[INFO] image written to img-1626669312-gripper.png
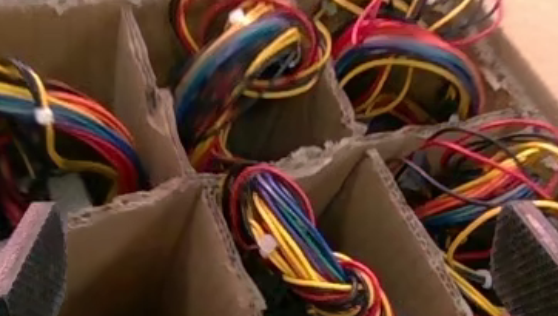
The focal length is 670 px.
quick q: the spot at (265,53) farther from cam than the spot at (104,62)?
no
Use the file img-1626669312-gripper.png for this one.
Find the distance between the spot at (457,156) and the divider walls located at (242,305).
About 11.0 cm apart.
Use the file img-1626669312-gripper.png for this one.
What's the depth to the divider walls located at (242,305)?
About 21.9 cm from the camera.
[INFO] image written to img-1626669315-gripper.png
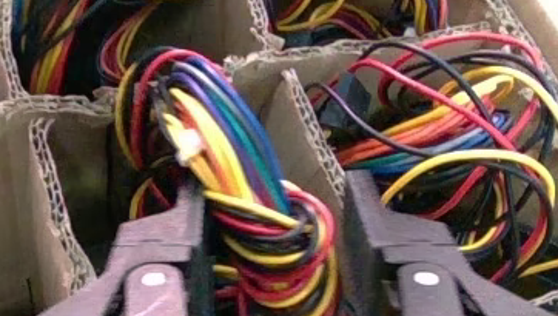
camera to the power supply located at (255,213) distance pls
Its depth is about 13.2 cm.
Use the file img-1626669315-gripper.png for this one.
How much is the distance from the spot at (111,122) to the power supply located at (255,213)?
My estimate is 7.1 cm.
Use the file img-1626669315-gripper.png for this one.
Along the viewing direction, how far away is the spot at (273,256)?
The camera is 13.7 cm from the spot at (273,256).
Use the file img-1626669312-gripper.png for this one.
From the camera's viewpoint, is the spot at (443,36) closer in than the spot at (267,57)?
no
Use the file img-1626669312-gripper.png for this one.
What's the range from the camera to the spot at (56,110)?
The spot at (56,110) sits about 23.2 cm away.
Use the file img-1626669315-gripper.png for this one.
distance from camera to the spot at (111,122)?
Around 18.5 cm.
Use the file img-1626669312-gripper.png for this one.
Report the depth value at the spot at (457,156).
I'd estimate 27.3 cm.
